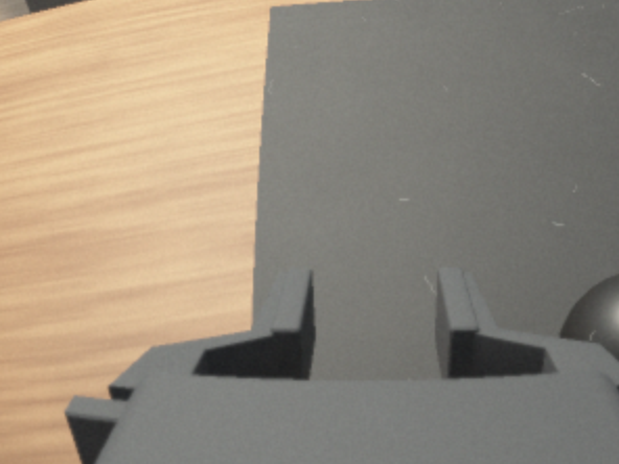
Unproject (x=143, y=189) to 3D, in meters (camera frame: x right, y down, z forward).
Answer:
(-0.079, -0.019, 0.288)

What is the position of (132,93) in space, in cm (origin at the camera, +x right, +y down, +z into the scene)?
(-10.0, -7.5, 33.3)

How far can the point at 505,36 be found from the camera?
332mm

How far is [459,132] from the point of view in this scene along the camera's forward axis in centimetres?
28.8

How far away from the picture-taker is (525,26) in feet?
1.104

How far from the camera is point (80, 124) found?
1.056 feet

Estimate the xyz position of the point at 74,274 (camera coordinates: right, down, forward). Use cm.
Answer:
(-10.3, 2.1, 26.1)

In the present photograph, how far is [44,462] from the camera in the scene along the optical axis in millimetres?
209

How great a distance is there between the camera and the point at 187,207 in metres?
0.278

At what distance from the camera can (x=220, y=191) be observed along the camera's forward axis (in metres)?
0.282

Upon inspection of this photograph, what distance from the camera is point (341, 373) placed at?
0.728 ft

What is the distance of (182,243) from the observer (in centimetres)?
26.6
